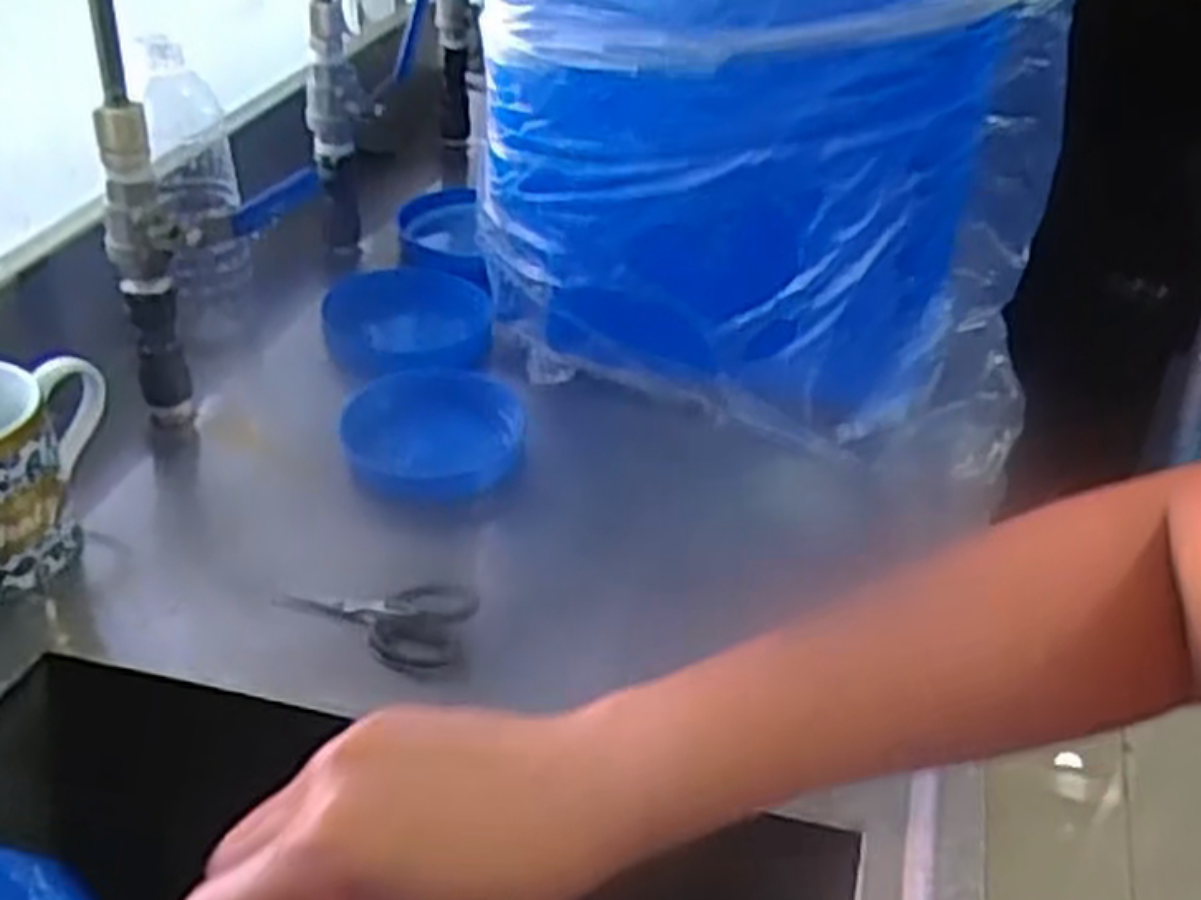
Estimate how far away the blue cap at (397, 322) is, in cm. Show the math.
Edge pixels: (321, 327), (493, 312)
Actual size ≈ 12.8 cm
Size in the image = √((493 − 321)² + (327 − 312)²) = 173 px
Focal length ≈ 1200 px
Distance from the camera = focal length × actual size / size in the image = 1200 × 12.8 / 173 = 88.8 cm
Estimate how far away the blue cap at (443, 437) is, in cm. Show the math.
Edge pixels: (339, 437), (525, 437)
Actual size ≈ 12.3 cm
Size in the image = 525 − 339 = 186 px
Distance from the camera = focal length × actual size / size in the image = 1200 × 12.3 / 186 = 79.4 cm
